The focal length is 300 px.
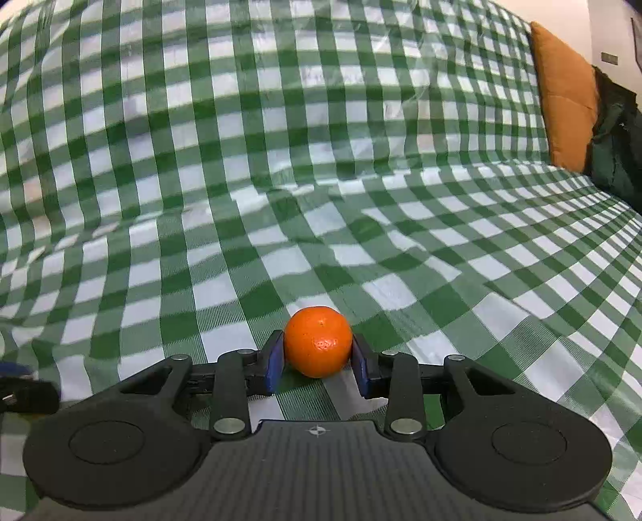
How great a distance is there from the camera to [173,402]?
6.2 centimetres

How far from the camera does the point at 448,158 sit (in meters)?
0.465

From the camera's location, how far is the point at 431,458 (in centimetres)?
4.7

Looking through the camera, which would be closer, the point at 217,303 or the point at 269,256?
the point at 217,303

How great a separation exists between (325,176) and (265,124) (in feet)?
0.364

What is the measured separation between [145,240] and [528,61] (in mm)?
887

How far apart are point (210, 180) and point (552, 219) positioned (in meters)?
0.479

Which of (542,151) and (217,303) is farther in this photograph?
(542,151)

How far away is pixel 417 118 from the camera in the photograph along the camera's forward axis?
0.423 m

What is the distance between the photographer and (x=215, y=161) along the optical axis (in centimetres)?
36.1

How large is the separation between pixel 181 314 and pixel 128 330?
0.143 feet

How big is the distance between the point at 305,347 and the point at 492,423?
0.286 feet

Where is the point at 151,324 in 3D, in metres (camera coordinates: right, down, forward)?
(-0.119, 0.040, 0.188)

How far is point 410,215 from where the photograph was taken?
1.065 feet

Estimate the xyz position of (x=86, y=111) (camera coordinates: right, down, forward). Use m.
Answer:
(-0.306, -0.205, 0.263)

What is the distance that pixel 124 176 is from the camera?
32.1cm

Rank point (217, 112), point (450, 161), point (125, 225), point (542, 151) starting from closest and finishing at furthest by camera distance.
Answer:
point (125, 225), point (217, 112), point (450, 161), point (542, 151)

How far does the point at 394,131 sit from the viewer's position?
420 mm

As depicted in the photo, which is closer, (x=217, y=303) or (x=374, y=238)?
(x=217, y=303)

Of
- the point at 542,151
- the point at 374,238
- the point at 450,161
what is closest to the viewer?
the point at 374,238

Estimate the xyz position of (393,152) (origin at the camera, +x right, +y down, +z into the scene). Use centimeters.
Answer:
(11.5, -17.9, 43.0)

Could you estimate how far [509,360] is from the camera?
0.154 metres

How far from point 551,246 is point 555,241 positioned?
23 millimetres
